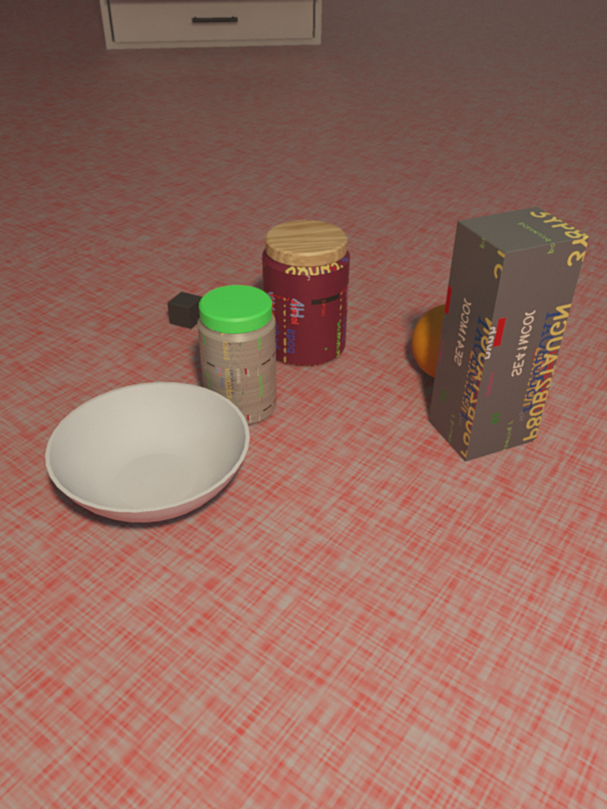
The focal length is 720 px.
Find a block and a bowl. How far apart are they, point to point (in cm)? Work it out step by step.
Block: at (184, 310), depth ≈ 78.6 cm
Bowl: at (148, 450), depth ≈ 62.8 cm
Difference in the image plane ≈ 14.4 cm
Depth difference = 78.6 - 62.8 = 15.8 cm
Total distance = sqrt(difference in the image plane^2 + depth difference^2) = sqrt(14.4^2 + 15.8^2) = 21.4 cm
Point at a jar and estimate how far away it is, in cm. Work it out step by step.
Position in the image: (307, 290)
Edge pixels: (305, 220), (305, 366)
Apparent size = 366 - 220 = 146 px
Physical size ≈ 14.5 cm
Distance = focal length * physical size / apparent size = 720 * 14.5 / 146 = 71.5 cm
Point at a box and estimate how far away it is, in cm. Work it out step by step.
Position in the image: (503, 328)
Edge pixels: (490, 453), (526, 208)
Apparent size = sqrt((526 - 490)^2 + (453 - 208)^2) = 248 px
Physical size ≈ 20.8 cm
Distance = focal length * physical size / apparent size = 720 * 20.8 / 248 = 60.4 cm
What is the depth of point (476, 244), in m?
0.537
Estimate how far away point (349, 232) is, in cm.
101.0
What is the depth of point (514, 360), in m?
0.576
